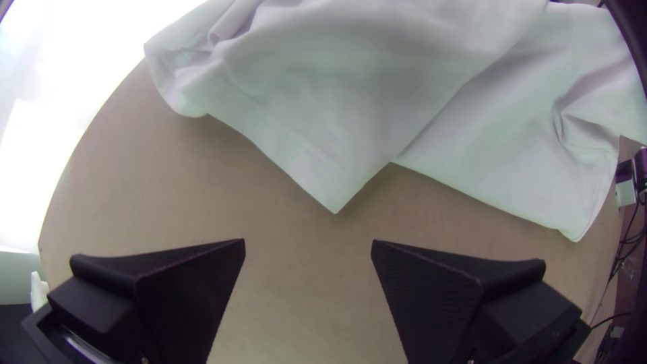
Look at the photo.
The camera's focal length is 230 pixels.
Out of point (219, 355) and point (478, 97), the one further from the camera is point (219, 355).
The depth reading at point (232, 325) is 15.2 centimetres.
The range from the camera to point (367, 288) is 14.8 centimetres.
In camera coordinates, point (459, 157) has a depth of 13.4 centimetres.
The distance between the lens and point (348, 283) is 15.0 centimetres.
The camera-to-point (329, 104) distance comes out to 13.7 centimetres.
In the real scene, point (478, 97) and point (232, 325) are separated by 25.5 centimetres, point to point.
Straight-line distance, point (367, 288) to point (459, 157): 11.1 centimetres.
